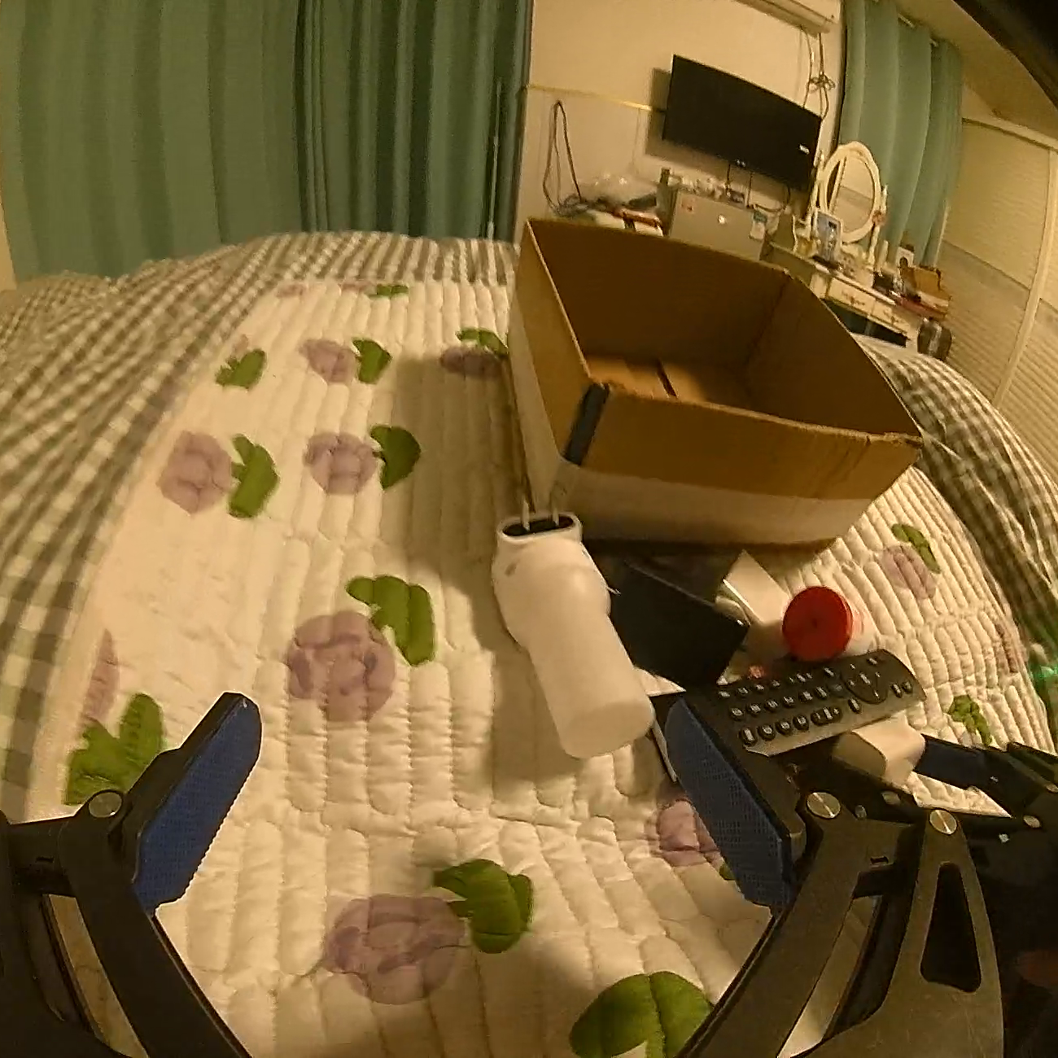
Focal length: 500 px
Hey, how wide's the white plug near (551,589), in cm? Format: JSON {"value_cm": 3.3}
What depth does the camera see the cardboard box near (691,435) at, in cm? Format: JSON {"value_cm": 17.8}
